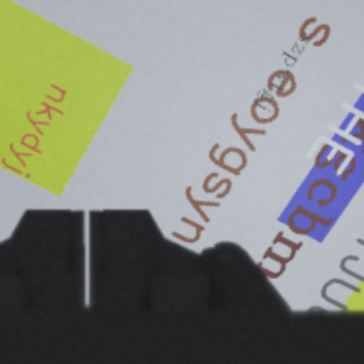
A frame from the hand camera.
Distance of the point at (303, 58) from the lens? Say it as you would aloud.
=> Twenty-nine centimetres
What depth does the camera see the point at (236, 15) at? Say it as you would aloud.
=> Twenty-eight centimetres
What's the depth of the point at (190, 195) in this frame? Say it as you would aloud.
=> Thirty centimetres
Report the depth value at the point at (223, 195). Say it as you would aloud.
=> Thirty centimetres
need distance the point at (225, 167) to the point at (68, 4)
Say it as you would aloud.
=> Eight centimetres
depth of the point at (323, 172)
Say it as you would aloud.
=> Thirty-one centimetres
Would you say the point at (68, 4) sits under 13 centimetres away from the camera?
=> No
